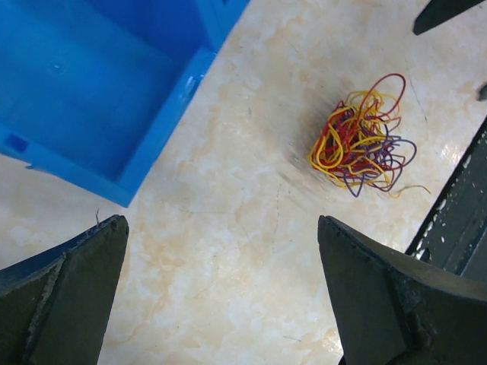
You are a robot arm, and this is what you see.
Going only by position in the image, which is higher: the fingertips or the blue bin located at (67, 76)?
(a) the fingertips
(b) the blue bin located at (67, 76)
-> (b)
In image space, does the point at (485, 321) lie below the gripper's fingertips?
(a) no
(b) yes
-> (b)
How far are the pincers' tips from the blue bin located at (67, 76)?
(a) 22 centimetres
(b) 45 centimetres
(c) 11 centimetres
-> (a)
